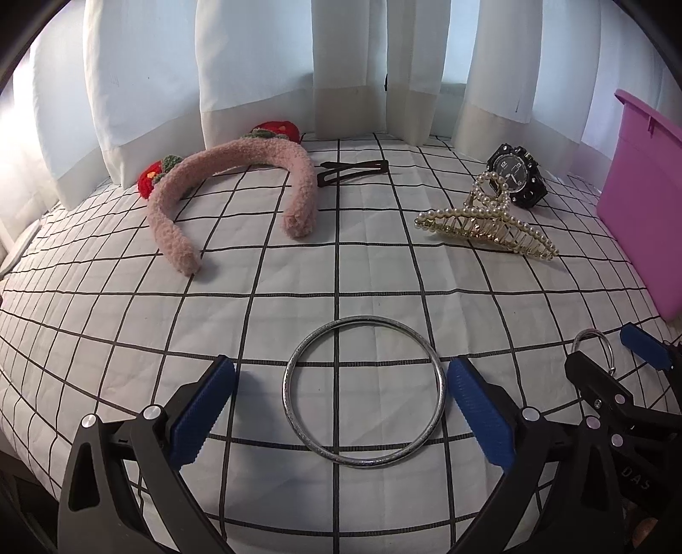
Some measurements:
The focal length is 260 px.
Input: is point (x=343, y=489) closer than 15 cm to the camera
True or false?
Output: true
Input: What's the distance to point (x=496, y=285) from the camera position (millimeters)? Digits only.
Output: 142
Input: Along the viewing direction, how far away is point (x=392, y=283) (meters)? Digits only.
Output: 0.143
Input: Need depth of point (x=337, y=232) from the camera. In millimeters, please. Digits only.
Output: 171
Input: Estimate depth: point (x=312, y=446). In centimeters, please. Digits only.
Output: 9.0
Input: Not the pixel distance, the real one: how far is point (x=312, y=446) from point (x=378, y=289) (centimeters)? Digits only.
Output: 8.6
